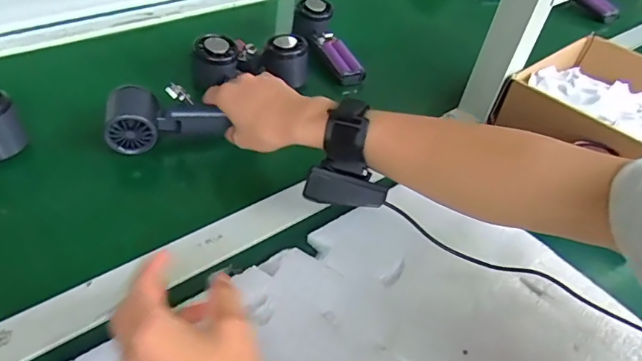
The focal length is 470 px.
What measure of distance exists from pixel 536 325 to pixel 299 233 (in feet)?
0.67

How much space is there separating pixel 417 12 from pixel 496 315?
0.84 m

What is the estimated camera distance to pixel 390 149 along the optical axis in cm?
38.6

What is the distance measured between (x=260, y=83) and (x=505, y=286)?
280mm

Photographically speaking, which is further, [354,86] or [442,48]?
[442,48]

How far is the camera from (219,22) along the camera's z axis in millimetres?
758

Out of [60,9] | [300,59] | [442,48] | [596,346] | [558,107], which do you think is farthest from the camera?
[442,48]

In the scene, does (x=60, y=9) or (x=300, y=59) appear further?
(x=60, y=9)

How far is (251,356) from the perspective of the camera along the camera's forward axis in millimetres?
266

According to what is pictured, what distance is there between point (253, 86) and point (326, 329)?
222mm

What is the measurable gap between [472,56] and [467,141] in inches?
34.37

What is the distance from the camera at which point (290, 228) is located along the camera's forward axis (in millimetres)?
429

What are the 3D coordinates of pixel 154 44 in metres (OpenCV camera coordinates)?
(-0.253, -0.206, 0.682)

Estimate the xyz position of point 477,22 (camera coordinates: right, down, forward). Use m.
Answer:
(0.335, -0.341, 1.023)

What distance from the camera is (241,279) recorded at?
381 mm

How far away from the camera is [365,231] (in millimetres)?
432

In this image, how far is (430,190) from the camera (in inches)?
15.33

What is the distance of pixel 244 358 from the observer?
10.35 inches

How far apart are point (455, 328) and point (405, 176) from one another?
0.412ft

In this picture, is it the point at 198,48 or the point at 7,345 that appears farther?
the point at 198,48

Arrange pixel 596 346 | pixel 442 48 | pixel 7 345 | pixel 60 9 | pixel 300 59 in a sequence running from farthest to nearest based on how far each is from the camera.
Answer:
1. pixel 442 48
2. pixel 60 9
3. pixel 300 59
4. pixel 596 346
5. pixel 7 345

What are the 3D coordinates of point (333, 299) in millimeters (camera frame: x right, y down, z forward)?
(9, 96, 382)

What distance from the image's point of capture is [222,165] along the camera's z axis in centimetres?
53.1
